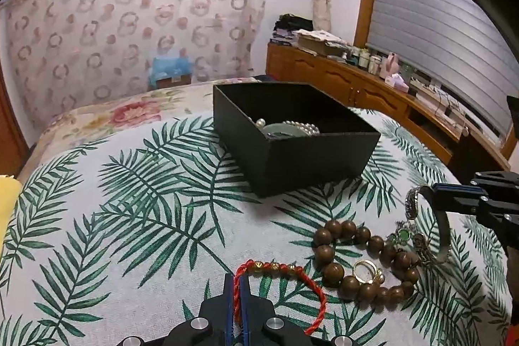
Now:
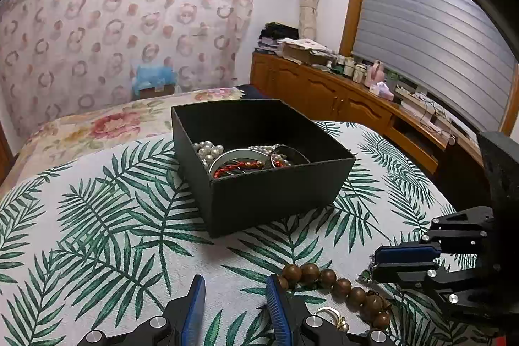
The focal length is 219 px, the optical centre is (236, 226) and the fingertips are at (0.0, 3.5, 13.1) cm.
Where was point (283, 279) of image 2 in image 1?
[327, 232]
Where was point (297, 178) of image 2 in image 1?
[334, 146]
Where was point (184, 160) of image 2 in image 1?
[227, 132]
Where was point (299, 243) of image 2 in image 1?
[335, 206]
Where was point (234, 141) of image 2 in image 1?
[270, 119]
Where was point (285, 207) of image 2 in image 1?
[323, 173]
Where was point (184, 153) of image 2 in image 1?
[230, 123]
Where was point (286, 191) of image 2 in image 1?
[324, 158]
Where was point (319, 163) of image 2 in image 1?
[351, 134]
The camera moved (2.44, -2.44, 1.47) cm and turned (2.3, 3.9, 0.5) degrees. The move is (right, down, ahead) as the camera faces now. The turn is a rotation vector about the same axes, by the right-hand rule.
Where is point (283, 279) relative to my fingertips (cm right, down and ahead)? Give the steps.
Same point in image 1: (327, 232)
Lens distortion: small
Without the rotation = (327, 232) rotated by (-2.3, -3.9, -0.5) degrees = (310, 240)
Disparity in y = 240 - 279 = -39 px
Pixels from centre = 240 - 226 = 14 px
Depth = (focal length · move down - pixels from centre · move ahead) / disparity = (219 · (-2.44) - 14 · 1.47) / (-39) = (-534.36 - 20.58) / (-39) = -554.94 / (-39) = 14.2 cm
Right of the camera ≈ 3.1 cm
Down from the camera ≈ 3.6 cm
From the fingertips = (right, down, depth) - fingertips = (3.1, 3.6, 14.2) - (0.0, 3.5, 13.1) = (3.1, 0.1, 1.1) cm
Between the fingers? maybe
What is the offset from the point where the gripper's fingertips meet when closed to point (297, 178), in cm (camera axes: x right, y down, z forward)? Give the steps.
Same point in image 1: (334, 146)
Lens distortion: too large to triangulate
Depth ≈ 14.4 cm
Right of the camera ≈ 4.2 cm
Down from the camera ≈ -3.3 cm
From the fingertips = (right, down, depth) - fingertips = (4.2, -3.3, 14.4) - (0.0, 3.5, 13.1) = (4.2, -6.8, 1.3) cm
Between the fingers? no
